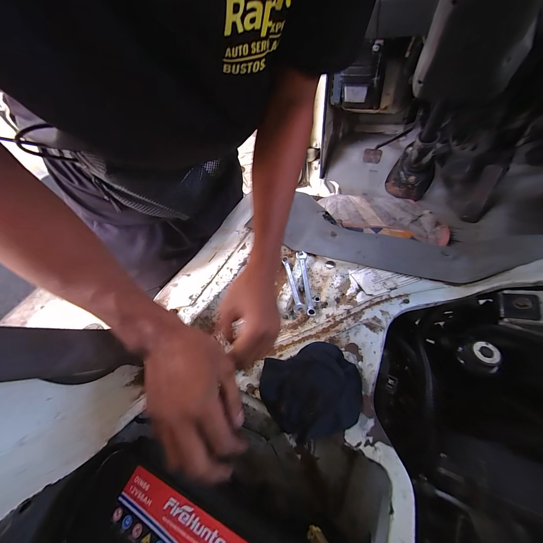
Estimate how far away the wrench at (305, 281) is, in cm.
49.0
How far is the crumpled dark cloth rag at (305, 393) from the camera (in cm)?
36.1
